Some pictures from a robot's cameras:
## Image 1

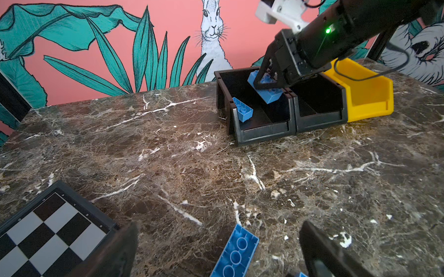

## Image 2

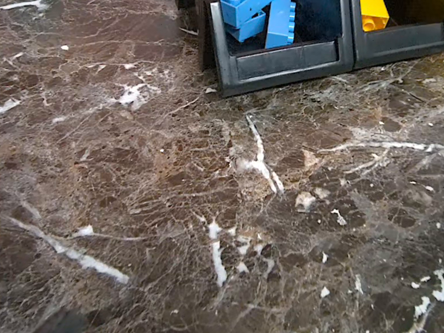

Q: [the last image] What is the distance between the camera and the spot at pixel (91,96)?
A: 12.6 in
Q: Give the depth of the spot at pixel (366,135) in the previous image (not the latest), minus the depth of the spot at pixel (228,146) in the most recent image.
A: 2.7 in
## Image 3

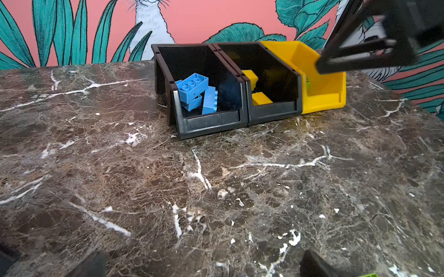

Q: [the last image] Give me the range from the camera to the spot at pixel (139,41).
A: 18.9 in
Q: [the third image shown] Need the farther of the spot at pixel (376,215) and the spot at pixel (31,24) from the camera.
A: The spot at pixel (31,24)
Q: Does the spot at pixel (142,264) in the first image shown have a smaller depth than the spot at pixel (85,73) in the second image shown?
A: Yes
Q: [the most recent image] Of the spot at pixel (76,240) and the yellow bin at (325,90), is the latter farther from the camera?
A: Yes
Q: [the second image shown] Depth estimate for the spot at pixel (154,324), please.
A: 9.0 in
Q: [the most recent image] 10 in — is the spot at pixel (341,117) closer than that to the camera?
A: No
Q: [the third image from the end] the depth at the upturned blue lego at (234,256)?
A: 7.9 in
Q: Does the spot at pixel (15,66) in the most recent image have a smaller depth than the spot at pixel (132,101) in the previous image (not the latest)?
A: No
